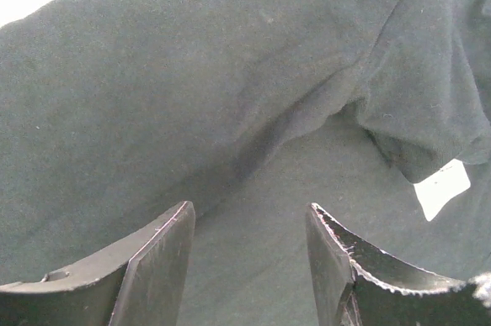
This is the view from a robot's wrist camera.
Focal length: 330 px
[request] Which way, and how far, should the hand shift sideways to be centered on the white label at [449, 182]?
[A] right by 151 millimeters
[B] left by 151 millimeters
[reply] A
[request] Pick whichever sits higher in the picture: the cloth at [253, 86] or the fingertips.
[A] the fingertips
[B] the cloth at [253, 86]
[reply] B
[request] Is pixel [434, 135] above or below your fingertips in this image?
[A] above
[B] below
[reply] A
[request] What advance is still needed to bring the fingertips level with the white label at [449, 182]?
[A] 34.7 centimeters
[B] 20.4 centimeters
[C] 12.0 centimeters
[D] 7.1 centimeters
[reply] D
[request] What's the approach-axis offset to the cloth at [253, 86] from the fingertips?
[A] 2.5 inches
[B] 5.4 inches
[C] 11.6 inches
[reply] A
